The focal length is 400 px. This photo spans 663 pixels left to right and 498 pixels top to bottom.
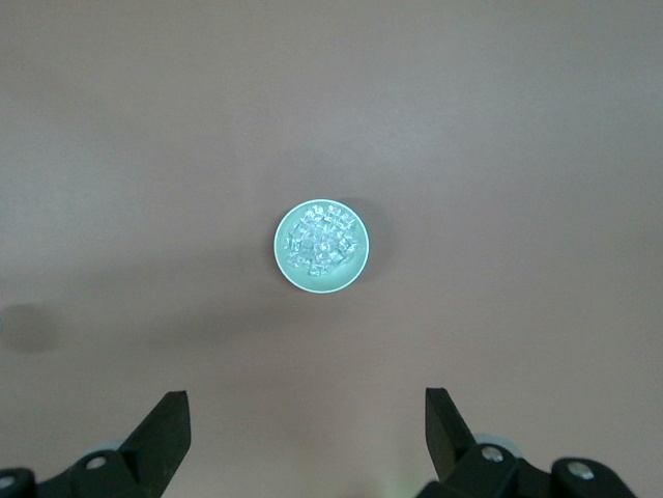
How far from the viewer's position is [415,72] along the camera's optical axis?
581 mm

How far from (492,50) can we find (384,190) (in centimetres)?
25.3

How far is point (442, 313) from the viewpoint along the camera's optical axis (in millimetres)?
639

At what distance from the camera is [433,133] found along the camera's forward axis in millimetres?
595

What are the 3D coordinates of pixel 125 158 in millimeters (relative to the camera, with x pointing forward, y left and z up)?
(598, 312, 139)

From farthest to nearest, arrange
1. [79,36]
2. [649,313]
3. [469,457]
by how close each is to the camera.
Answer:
1. [649,313]
2. [79,36]
3. [469,457]

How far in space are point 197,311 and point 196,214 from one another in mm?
155

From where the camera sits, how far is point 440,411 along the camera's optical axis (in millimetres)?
127

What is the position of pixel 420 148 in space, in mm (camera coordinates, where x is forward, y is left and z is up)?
(599, -129, 152)

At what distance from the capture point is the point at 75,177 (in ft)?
1.975

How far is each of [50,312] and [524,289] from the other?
757 millimetres

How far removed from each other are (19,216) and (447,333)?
0.692 meters

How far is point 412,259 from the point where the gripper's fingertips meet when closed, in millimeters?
482

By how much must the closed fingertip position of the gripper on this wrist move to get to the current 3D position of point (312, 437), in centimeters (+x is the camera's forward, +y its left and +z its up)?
(51.0, 2.6, -25.5)

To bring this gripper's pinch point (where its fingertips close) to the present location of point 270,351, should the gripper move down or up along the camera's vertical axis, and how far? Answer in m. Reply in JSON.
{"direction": "down", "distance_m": 0.102}

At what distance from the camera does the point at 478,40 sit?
574 millimetres

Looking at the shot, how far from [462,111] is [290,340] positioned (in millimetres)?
439

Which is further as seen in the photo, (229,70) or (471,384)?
(471,384)

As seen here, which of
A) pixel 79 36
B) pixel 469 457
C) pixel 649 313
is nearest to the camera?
pixel 469 457

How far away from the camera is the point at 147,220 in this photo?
2.011 ft

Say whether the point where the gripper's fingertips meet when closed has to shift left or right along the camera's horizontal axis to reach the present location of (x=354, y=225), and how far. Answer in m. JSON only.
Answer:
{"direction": "right", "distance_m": 0.041}

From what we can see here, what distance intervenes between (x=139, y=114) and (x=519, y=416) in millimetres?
772

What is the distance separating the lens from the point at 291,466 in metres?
0.683

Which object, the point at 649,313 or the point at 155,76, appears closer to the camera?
the point at 155,76

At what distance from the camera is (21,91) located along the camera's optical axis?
22.90 inches

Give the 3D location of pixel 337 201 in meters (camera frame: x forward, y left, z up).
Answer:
(0.611, -0.005, 0.074)

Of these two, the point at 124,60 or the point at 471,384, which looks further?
the point at 471,384
